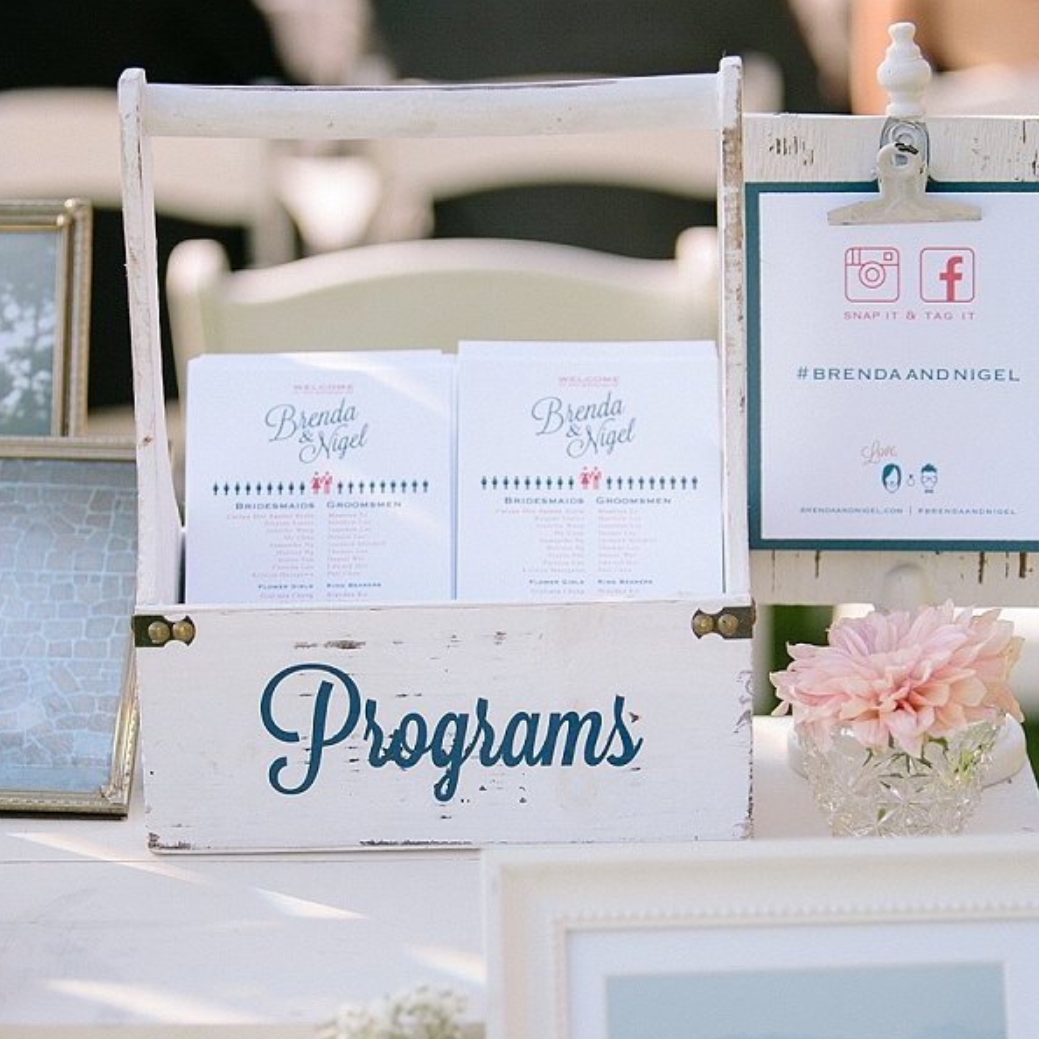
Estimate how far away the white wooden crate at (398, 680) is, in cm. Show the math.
Edges: (433, 85), (433, 845)
Real size ≈ 33.7 cm
Apparent size = 845 - 85 = 760 px
Focal length ≈ 3520 px
Depth = focal length * real size / apparent size = 3520 * 33.7 / 760 = 156.1 cm
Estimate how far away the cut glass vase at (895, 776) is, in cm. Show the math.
Edges: (797, 734), (1000, 730)
Real size ≈ 9.0 cm
Apparent size = sqrt((1000 - 797)^2 + (734 - 730)^2) = 203 px
Depth = focal length * real size / apparent size = 3520 * 9.0 / 203 = 156.1 cm
